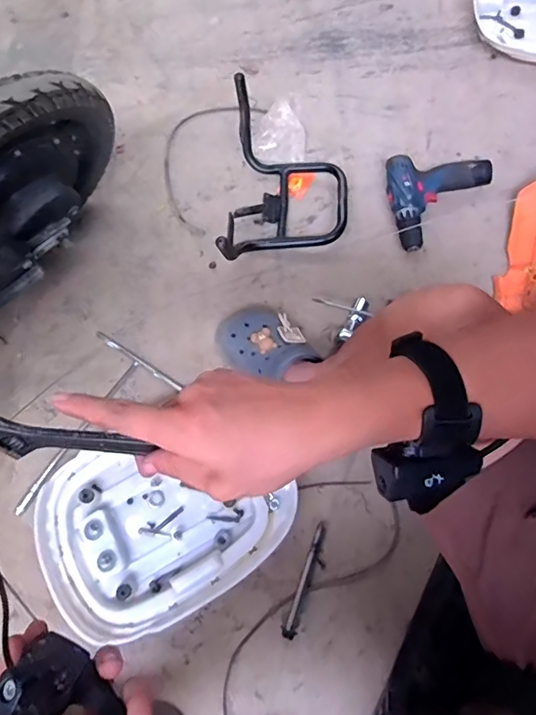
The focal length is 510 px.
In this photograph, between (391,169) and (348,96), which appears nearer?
(391,169)

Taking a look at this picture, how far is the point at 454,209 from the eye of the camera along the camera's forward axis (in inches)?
35.57

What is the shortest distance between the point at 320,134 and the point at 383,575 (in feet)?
2.539

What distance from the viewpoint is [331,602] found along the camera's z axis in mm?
736

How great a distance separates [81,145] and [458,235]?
0.655 meters

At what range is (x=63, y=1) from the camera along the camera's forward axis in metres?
1.063

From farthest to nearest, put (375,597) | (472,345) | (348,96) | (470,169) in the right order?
(348,96), (470,169), (375,597), (472,345)

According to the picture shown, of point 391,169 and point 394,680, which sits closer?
point 394,680

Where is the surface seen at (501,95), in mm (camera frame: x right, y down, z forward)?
(481, -540, 985)

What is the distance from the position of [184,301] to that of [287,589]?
1.566ft

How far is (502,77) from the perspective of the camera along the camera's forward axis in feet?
3.254

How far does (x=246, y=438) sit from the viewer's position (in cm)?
28.9

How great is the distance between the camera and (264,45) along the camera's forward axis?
3.378ft

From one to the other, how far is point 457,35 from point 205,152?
611 mm

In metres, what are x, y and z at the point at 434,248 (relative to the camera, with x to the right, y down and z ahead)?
(0.298, -0.196, 0.884)

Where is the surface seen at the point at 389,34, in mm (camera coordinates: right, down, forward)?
(263, -699, 1025)

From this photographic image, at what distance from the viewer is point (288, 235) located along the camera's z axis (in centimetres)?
89.7

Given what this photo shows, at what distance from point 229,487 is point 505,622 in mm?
292

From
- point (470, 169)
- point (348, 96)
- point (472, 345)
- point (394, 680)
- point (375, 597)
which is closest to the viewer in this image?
point (472, 345)

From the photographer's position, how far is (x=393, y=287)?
87.2cm

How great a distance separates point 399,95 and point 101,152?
0.607 m

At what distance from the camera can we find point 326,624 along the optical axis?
0.732 meters
